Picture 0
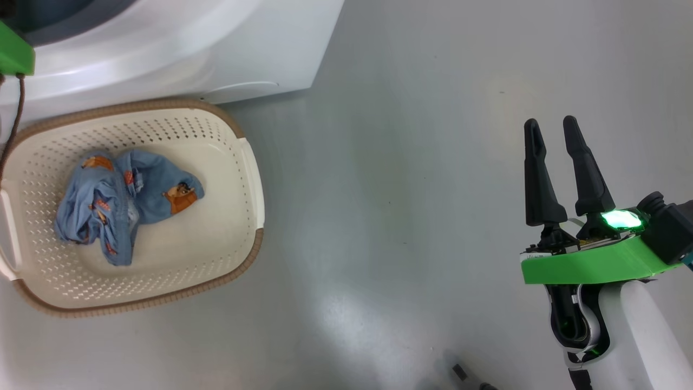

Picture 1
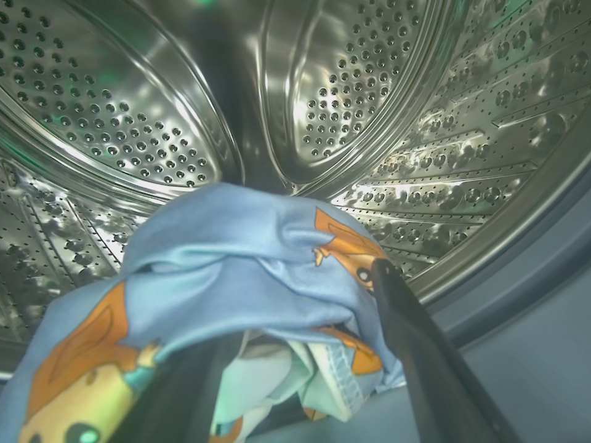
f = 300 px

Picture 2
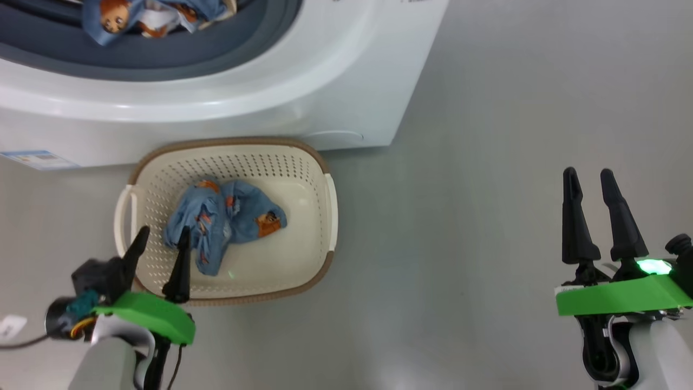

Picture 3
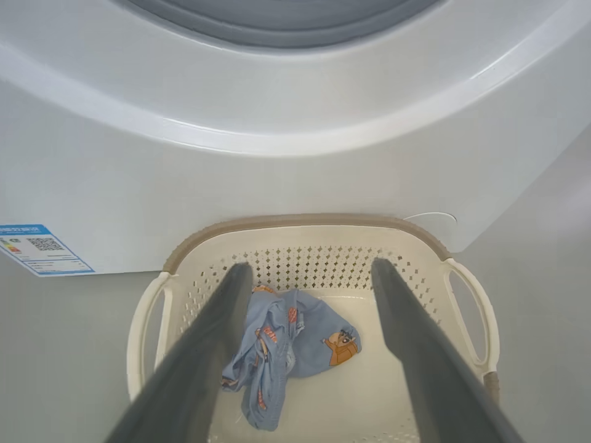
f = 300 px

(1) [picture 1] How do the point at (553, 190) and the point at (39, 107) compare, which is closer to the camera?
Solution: the point at (553, 190)
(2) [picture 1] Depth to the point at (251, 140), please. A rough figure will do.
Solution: 37 centimeters
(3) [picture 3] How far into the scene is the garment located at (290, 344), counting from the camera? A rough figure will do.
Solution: 36 centimeters
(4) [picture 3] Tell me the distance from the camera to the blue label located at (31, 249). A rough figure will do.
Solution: 34 centimeters
